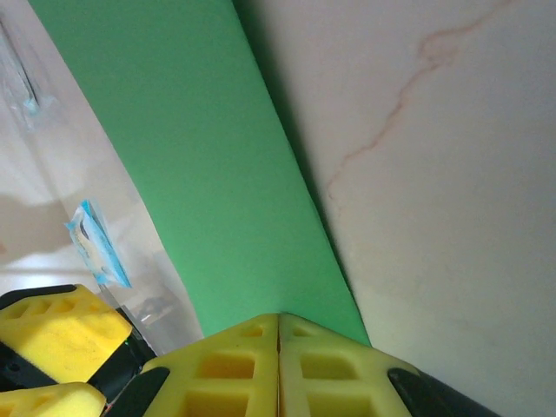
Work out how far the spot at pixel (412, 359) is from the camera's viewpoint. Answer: It's 6.2cm away.
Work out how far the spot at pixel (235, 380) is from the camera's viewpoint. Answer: It's 6.0cm away.
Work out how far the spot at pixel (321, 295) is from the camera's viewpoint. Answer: It's 7.4cm away.
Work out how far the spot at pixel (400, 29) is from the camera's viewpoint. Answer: It's 4.0cm away.
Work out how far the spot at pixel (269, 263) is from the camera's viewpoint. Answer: It's 8.4cm away.
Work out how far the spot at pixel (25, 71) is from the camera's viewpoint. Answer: It's 31.2cm away.
